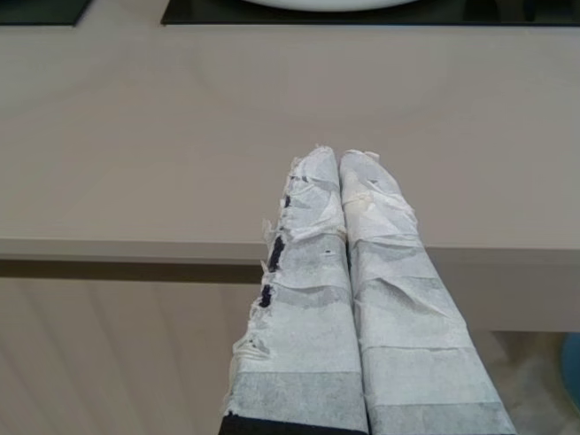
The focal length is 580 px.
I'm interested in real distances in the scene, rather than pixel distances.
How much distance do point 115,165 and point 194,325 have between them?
11.2cm

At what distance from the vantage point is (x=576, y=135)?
386 mm

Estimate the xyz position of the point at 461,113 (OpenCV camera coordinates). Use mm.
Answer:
(122, -74, 404)

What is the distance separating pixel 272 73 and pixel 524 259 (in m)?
0.229

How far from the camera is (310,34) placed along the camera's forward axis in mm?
483

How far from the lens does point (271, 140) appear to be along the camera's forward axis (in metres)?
0.379

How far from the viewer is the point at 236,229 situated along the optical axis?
32.0 centimetres

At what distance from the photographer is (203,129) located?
1.272 ft

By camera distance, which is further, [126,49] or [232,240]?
[126,49]

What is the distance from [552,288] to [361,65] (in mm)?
220

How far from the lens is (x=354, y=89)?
422 millimetres

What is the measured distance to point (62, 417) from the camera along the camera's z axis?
1.414ft

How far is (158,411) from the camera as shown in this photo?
430 mm

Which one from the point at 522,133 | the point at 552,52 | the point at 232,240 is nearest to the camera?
the point at 232,240

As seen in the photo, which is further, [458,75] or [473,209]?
[458,75]

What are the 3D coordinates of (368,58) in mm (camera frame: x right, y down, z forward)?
(63, -128, 455)

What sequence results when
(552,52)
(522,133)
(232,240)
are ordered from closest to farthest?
(232,240) < (522,133) < (552,52)

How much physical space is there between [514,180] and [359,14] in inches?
9.18

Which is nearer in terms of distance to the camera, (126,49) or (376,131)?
(376,131)

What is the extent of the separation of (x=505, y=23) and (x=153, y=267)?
36.9 cm

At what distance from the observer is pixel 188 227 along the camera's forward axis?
1.052 feet

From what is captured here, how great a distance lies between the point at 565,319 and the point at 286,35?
0.998 feet

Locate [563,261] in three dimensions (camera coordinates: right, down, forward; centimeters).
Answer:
(15.3, 2.5, 32.0)
